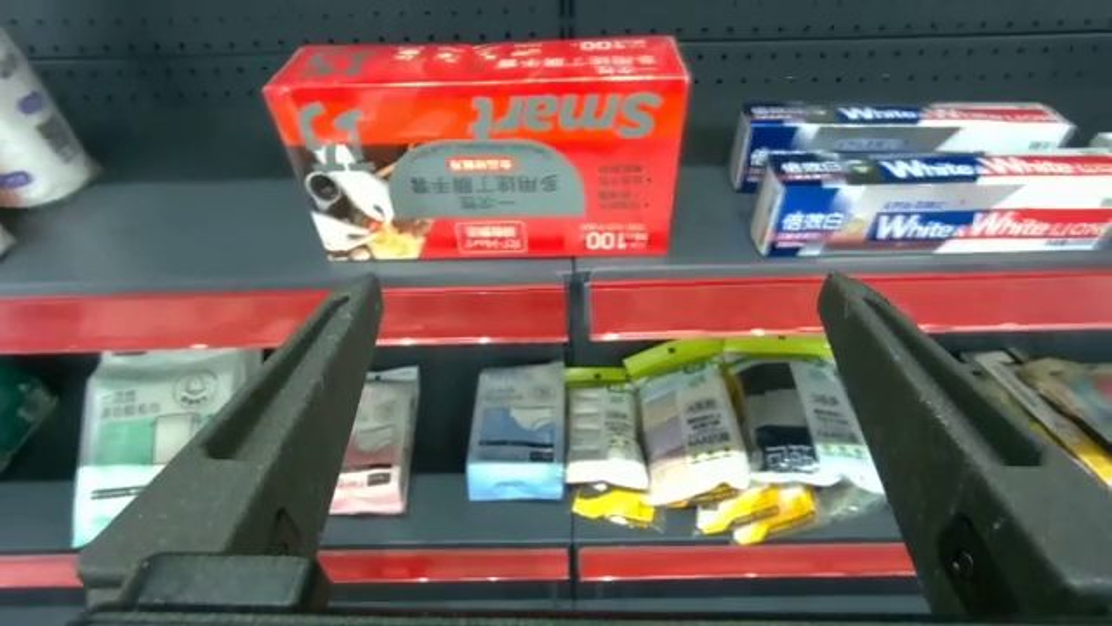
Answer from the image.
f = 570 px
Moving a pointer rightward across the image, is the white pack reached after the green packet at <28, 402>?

yes

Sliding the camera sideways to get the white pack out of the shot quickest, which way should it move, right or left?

right

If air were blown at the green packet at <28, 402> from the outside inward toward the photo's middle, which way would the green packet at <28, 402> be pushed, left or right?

right

